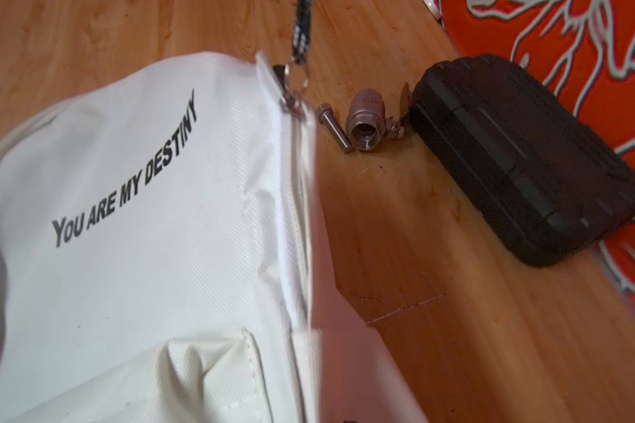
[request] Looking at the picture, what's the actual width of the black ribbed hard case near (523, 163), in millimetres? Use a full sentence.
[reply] In reality, the black ribbed hard case near (523, 163) is 143 millimetres wide.
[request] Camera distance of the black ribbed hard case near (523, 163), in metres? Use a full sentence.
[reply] Relative to the camera, the black ribbed hard case near (523, 163) sits at a depth of 0.316 metres.
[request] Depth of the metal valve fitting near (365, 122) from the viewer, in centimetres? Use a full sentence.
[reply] The depth of the metal valve fitting near (365, 122) is 36.0 centimetres.
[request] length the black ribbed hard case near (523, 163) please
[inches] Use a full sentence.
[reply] The length of the black ribbed hard case near (523, 163) is about 9.6 inches.
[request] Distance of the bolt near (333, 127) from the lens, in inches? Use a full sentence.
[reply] The camera sees the bolt near (333, 127) at a depth of 15.4 inches.
